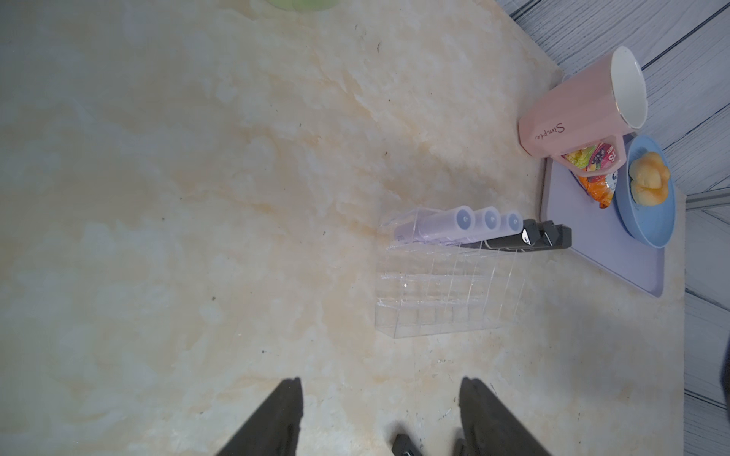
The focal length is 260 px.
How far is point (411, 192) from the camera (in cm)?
26.8
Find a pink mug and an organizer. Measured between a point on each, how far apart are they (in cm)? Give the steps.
Pink mug: at (591, 110), depth ≈ 26.9 cm
Organizer: at (445, 288), depth ≈ 27.7 cm
Difference in the image plane ≈ 23.5 cm
Depth difference = 27.7 − 26.9 = 0.8 cm
Total distance = √(difference in the image plane² + depth difference²) = √(23.5² + 0.8²) = 23.5 cm
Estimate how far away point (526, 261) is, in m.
0.340
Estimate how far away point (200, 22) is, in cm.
19.5
